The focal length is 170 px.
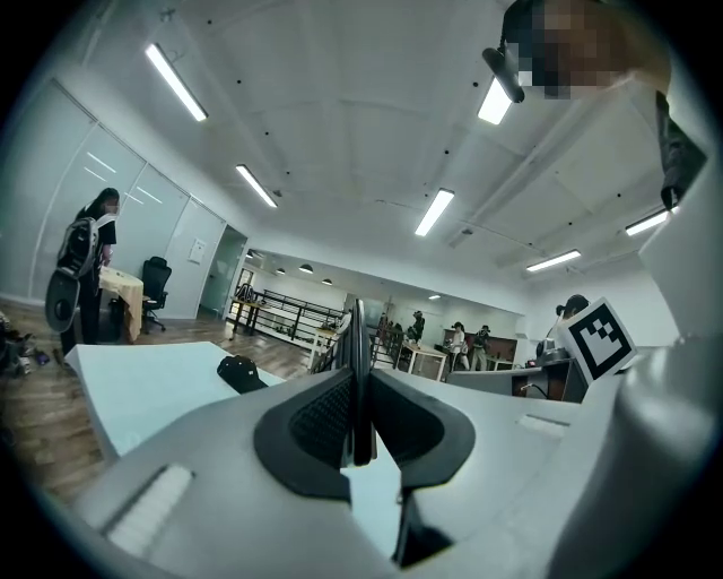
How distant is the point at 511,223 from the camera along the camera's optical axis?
2.610 meters

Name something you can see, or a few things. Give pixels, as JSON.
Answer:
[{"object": "calculator", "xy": [358, 385]}]

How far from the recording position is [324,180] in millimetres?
3321

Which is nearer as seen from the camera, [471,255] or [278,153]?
[278,153]

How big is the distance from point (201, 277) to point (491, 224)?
627.7cm

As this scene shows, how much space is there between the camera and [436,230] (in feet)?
12.840

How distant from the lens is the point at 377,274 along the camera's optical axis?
164.25 inches

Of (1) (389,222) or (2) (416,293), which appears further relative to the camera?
(2) (416,293)

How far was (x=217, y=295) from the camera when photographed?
373.4cm

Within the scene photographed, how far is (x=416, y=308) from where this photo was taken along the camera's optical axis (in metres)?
5.560

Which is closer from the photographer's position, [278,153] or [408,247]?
[278,153]

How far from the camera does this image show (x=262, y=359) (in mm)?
2479

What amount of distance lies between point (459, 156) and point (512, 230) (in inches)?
79.16

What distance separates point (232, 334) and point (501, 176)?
573.8 cm

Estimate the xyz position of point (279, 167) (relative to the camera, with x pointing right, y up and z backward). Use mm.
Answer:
(-1764, 2569, -3050)

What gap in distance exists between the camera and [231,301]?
3.957 m

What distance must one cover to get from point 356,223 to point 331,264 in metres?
1.276

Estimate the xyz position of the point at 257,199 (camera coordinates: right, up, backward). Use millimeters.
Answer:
(-2790, 2333, -3871)
